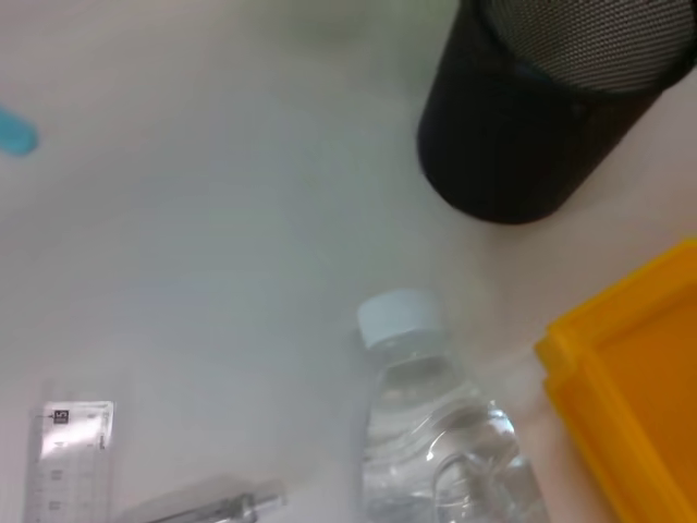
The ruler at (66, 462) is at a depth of 24.8 centimetres.
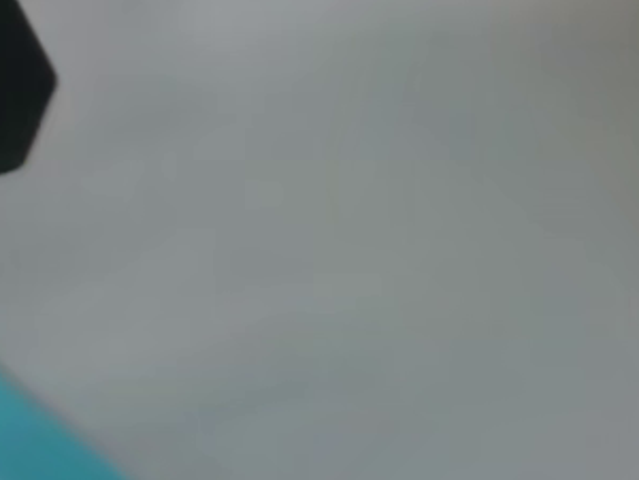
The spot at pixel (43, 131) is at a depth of 27.6 centimetres.
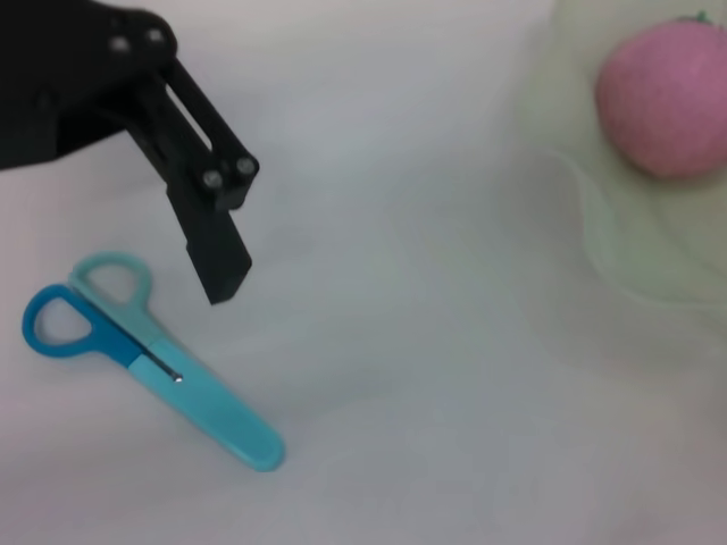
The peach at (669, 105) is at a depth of 26.4 centimetres.
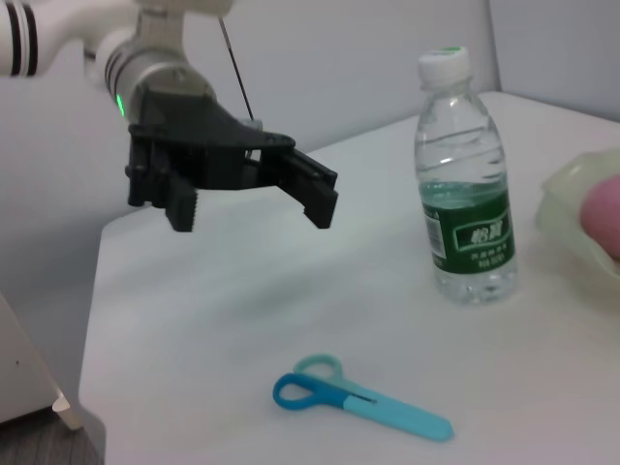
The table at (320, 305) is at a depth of 47.8 centimetres.
